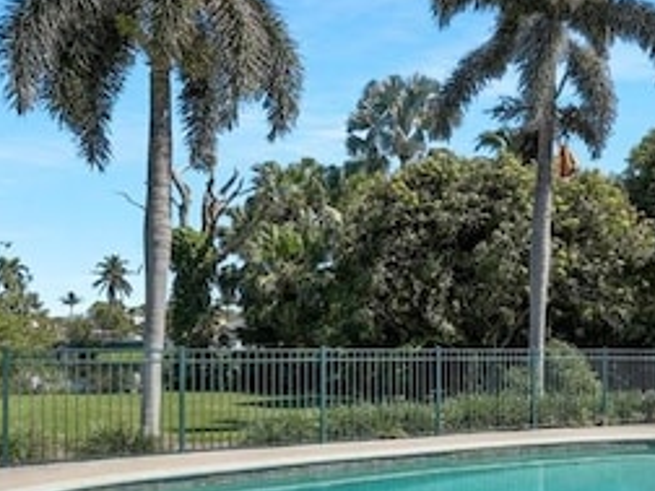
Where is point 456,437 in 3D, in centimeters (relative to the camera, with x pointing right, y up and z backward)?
(228, -340, -1505)

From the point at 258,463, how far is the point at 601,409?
8.28m

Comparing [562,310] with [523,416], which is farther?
[562,310]

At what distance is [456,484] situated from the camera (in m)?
11.8

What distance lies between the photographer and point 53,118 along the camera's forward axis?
1497 cm

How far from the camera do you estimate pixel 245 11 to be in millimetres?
14131

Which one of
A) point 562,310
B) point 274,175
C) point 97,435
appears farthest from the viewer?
point 274,175

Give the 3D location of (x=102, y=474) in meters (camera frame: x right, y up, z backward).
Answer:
(-2.79, -2.87, -10.82)

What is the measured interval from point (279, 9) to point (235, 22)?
1.51 meters

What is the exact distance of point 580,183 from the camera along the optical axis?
23.8 meters

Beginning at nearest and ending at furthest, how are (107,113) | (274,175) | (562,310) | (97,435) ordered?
(97,435), (107,113), (562,310), (274,175)

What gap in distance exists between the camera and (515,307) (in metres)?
22.8

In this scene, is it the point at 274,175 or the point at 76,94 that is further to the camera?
the point at 274,175

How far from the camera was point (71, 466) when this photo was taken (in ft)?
38.0

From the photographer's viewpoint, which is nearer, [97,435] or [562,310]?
[97,435]

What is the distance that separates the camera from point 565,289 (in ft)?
74.8

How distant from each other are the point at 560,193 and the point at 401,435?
10.6m

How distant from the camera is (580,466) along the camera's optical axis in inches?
518

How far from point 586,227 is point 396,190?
517cm

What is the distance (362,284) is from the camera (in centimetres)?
2400

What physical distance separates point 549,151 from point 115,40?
853 cm

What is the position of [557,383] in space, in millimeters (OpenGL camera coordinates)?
(4680, -2806, -17346)

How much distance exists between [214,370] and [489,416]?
17.4 ft
